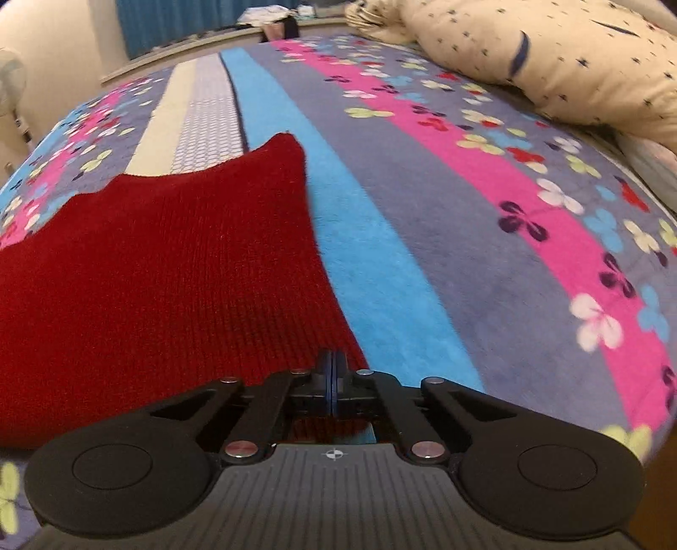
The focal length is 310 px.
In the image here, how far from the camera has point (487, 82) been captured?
2.116 feet

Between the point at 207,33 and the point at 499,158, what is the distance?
241.5 cm

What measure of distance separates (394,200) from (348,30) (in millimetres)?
1942

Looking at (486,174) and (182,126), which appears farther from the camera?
(182,126)

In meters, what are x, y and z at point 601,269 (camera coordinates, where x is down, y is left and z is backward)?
(-0.015, -0.277, -0.243)

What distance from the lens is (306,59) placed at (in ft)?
2.660

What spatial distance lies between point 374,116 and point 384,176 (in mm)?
204

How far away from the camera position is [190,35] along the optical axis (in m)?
1.661

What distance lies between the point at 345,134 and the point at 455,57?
21.66 inches

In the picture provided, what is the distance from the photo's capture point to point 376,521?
39mm

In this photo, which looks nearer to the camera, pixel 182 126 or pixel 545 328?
pixel 545 328

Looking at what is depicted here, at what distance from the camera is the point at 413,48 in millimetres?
933

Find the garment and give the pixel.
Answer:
[169, 271]

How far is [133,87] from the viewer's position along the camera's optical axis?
2.908 ft

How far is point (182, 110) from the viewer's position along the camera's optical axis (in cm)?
56.1

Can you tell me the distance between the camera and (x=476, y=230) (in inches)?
10.83

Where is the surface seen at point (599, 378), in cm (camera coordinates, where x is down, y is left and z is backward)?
(7.6, -21.1, -17.8)

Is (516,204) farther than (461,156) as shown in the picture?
No
